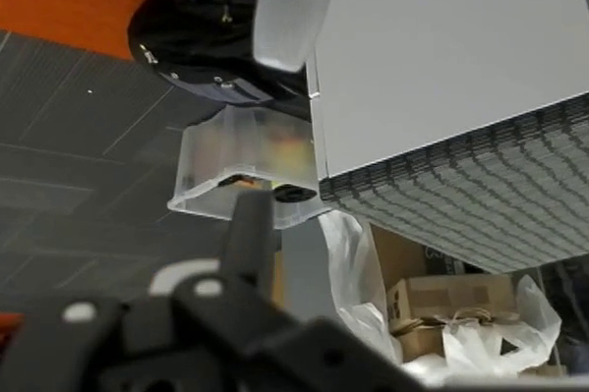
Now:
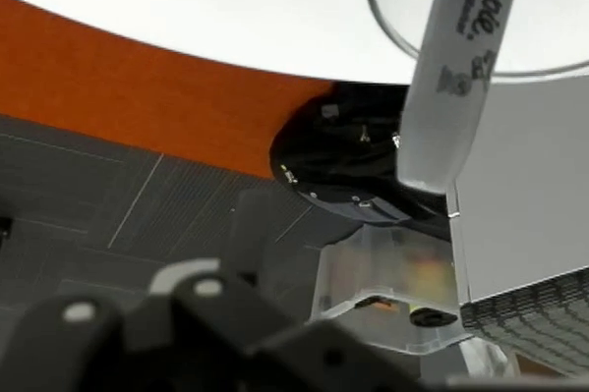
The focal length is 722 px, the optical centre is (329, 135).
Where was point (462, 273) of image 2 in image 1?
[321, 150]
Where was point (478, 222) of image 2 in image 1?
[338, 104]
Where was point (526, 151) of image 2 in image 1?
[384, 34]
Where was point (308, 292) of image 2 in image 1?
[171, 172]
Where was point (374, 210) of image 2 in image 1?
[236, 91]
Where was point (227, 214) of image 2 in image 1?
[84, 96]
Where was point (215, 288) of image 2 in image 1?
on the gripper
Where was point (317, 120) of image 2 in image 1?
out of view
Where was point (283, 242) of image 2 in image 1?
[144, 123]
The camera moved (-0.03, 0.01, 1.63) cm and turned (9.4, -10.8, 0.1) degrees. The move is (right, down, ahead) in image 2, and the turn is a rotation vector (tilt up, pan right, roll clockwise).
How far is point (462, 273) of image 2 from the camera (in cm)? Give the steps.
In image 1: (321, 150)
Lens distortion: small
With the camera's turn undone = (321, 150) rotated by (-9.4, 10.8, -0.1) degrees = (460, 271)
Parallax in x = 460 - 462 = -2 px, too small to triangulate
Depth: about 113.8 cm
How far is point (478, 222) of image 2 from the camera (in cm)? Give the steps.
In image 1: (338, 104)
Lens distortion: small
With the camera's turn undone = (338, 104) rotated by (-9.4, 10.8, -0.1) degrees = (477, 224)
Parallax in y = 224 - 222 = 2 px, too small to triangulate
Depth: about 116.7 cm
